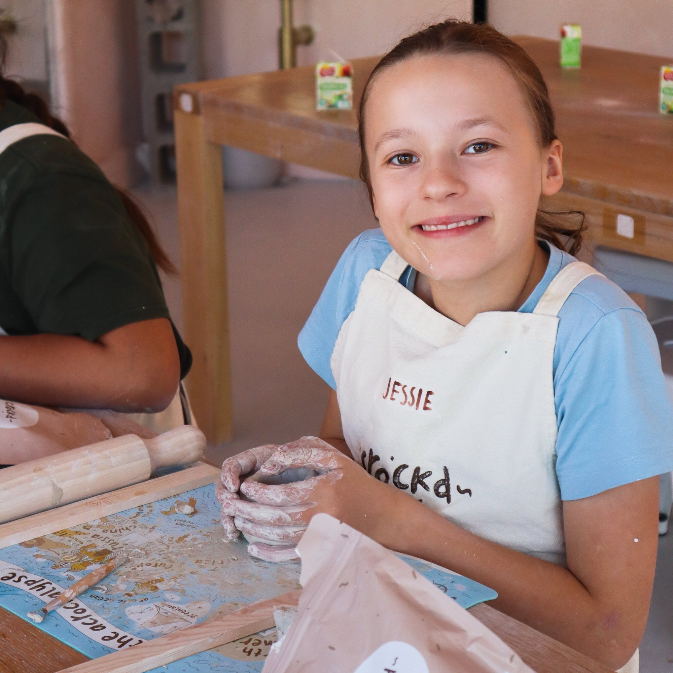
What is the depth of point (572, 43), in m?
2.553
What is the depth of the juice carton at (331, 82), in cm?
211.1
